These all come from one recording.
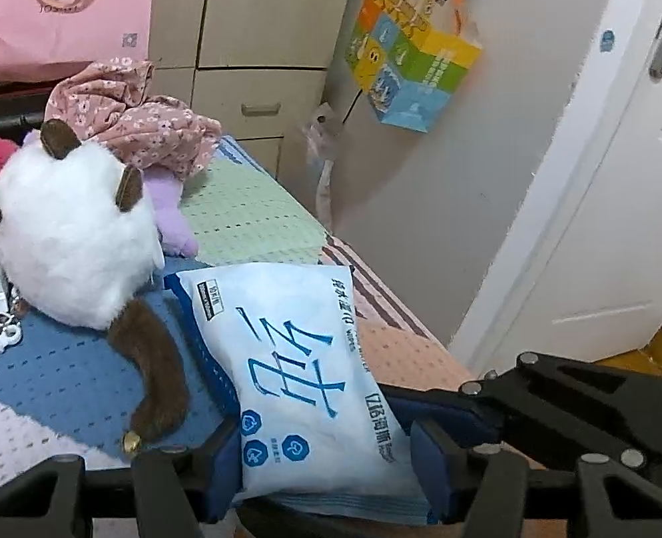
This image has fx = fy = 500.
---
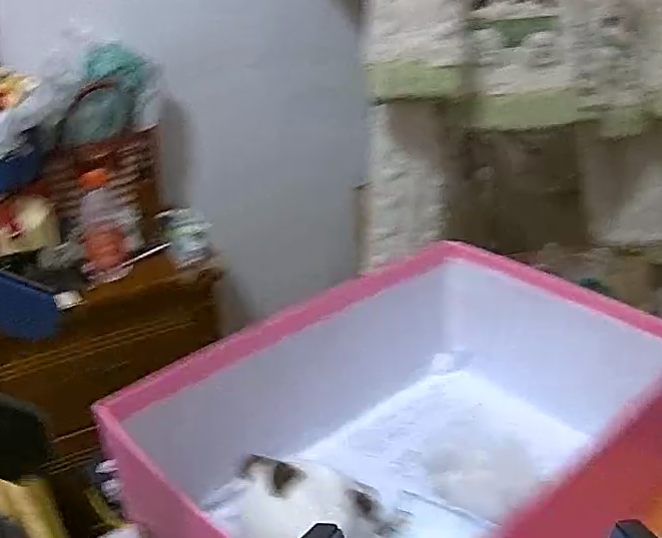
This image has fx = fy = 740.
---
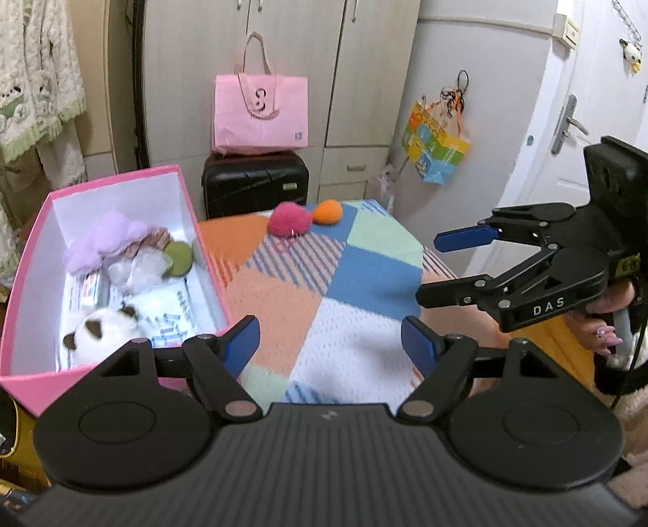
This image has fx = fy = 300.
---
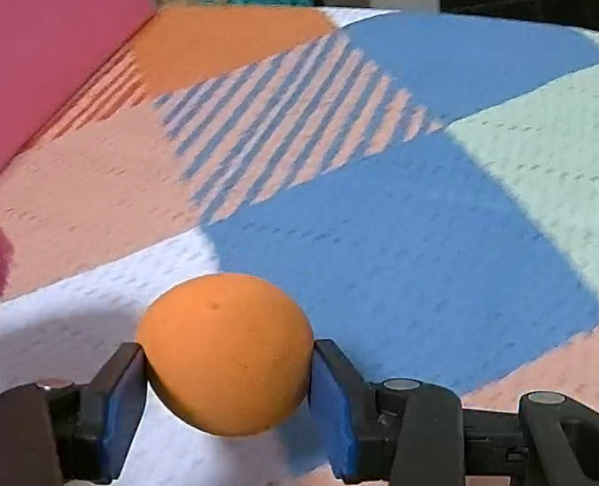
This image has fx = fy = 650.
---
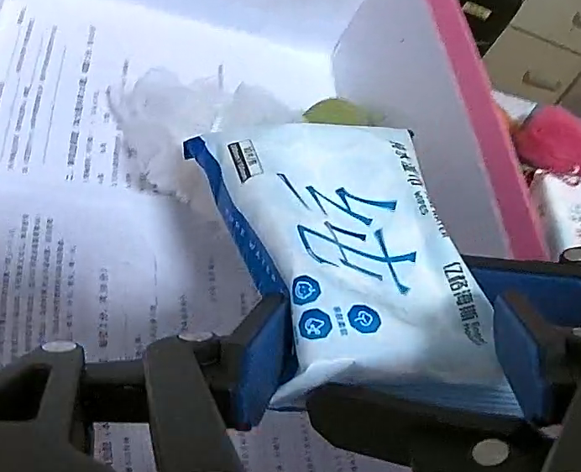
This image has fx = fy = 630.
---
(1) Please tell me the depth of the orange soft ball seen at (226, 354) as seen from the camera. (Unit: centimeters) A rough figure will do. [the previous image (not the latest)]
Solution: 12 cm
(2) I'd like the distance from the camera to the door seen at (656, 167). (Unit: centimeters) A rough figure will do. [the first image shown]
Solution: 80 cm
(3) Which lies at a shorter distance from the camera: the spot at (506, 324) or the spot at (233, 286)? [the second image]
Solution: the spot at (506, 324)
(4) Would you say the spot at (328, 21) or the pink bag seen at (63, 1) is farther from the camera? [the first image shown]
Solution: the spot at (328, 21)
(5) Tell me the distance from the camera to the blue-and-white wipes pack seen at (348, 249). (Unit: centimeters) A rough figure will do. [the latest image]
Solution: 15 cm
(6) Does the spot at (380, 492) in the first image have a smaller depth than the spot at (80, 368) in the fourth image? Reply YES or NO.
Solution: YES
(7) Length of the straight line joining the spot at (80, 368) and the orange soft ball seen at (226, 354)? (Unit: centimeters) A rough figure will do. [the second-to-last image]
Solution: 12 cm
